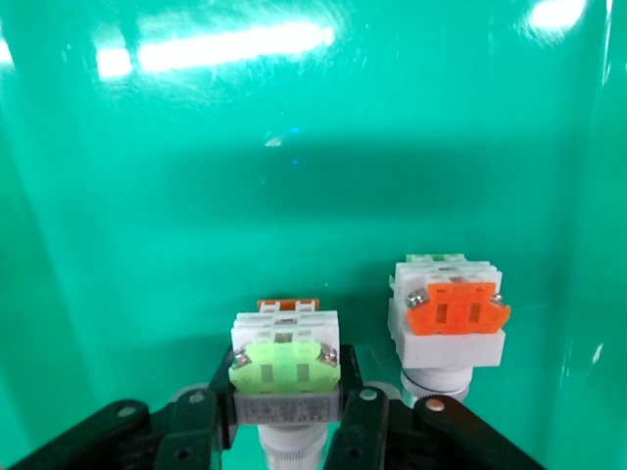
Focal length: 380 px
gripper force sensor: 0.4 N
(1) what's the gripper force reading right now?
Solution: The gripper force sensor reads 0.4 N.
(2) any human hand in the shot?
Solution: No, there's no human hand in view.
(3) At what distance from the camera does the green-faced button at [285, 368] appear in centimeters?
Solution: 12.4 cm
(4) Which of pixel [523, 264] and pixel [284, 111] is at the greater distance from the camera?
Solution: Pixel [523, 264]
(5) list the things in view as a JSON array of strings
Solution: ["black gripper fingers", "white part with light green face", "white part with orange face", "green bin"]
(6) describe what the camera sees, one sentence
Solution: A black two-fingered gripper is at a white part with a light green face in a shiny green bin, with a similar orange-faced white part to its right.
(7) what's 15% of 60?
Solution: It's 9
